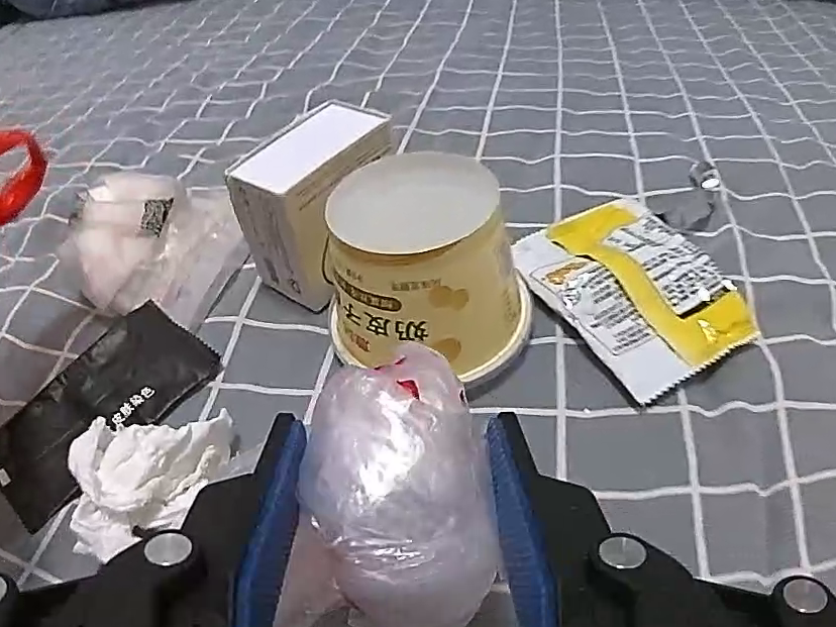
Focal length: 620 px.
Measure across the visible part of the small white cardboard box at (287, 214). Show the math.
True size ~ 9.0 cm
Edge pixels: (261, 276), (335, 103)
Size in pixels = sqrt((335 - 261)**2 + (276 - 103)**2) = 188 px
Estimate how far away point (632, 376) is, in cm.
23.0
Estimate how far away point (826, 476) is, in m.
0.188
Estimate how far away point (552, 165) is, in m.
0.360
